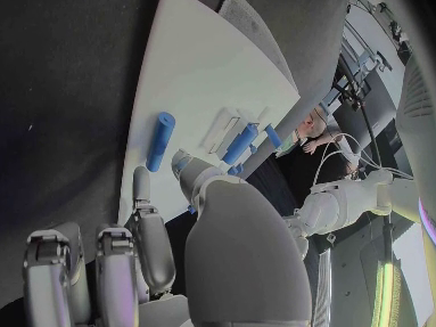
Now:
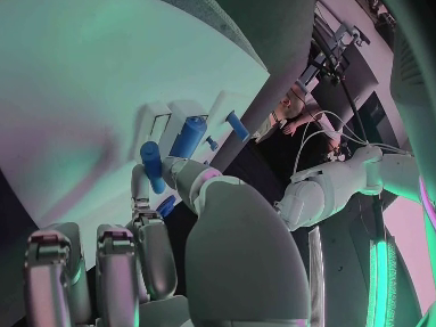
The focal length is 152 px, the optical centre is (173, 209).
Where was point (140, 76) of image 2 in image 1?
[229, 87]
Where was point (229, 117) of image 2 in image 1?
[267, 128]
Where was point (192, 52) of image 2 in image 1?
[258, 78]
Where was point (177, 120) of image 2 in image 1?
[240, 124]
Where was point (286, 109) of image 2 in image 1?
[309, 130]
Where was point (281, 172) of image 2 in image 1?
[297, 189]
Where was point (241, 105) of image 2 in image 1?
[275, 120]
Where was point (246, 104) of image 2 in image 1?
[278, 120]
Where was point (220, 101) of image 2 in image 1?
[264, 114]
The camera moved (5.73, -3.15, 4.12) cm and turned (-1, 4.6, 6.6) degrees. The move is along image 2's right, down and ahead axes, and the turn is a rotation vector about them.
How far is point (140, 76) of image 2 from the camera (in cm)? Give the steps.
In image 1: (229, 87)
Lens distortion: too large to triangulate
Depth by eye ≈ 9.0 cm
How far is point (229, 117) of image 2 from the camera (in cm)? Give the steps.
In image 1: (267, 128)
Lens distortion: too large to triangulate
Depth by eye ≈ 22.4 cm
